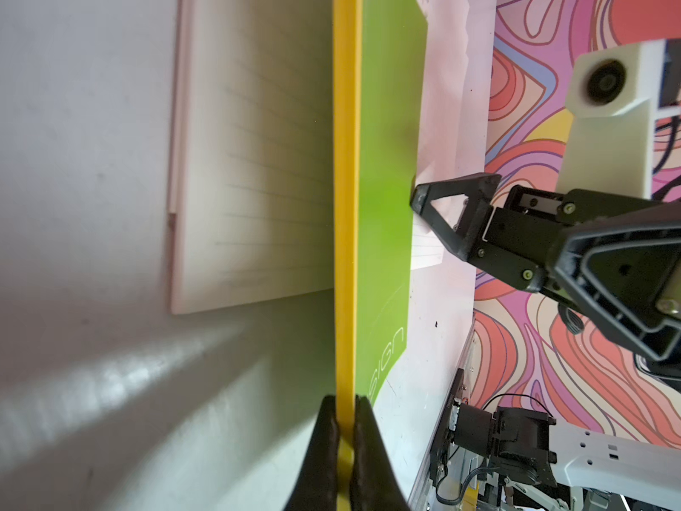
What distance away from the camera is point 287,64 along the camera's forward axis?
9.7cm

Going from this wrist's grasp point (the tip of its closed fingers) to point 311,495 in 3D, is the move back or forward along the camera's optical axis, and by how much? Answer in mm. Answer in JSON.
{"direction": "back", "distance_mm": 36}

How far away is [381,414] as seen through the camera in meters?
0.23

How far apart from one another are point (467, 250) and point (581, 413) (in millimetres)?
717

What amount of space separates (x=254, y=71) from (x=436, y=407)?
0.44 metres

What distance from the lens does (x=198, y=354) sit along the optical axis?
87mm

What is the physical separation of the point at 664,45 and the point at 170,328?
0.841 feet

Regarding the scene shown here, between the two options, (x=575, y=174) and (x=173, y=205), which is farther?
(x=575, y=174)

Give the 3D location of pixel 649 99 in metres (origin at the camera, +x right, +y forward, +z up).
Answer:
(0.166, 0.151, 0.079)

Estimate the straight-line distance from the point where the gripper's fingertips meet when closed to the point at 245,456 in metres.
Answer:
0.04

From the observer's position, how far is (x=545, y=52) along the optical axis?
0.55m

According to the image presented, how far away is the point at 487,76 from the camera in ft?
1.66

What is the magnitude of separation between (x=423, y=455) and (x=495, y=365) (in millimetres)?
474

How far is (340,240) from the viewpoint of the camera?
0.233 feet

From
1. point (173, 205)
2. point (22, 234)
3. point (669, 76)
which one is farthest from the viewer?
point (669, 76)

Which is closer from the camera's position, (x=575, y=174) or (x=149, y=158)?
(x=149, y=158)

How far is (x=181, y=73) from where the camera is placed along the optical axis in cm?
7.0

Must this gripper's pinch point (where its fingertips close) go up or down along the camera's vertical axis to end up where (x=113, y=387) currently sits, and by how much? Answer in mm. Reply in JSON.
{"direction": "up", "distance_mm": 20}

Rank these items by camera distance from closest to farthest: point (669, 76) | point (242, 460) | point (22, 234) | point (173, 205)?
point (22, 234)
point (173, 205)
point (242, 460)
point (669, 76)

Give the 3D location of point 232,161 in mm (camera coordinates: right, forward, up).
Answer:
(-32, 84, 26)

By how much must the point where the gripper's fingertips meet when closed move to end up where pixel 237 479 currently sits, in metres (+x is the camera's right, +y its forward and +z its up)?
(-0.039, 0.011, -0.028)

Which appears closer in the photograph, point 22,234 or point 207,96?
point 22,234

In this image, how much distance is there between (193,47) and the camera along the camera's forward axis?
7.1cm

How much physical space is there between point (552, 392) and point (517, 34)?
74.7 cm

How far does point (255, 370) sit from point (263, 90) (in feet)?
0.30

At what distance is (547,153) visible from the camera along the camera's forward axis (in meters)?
0.58

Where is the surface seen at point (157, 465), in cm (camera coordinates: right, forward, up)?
(-5.1, 8.1, -5.5)
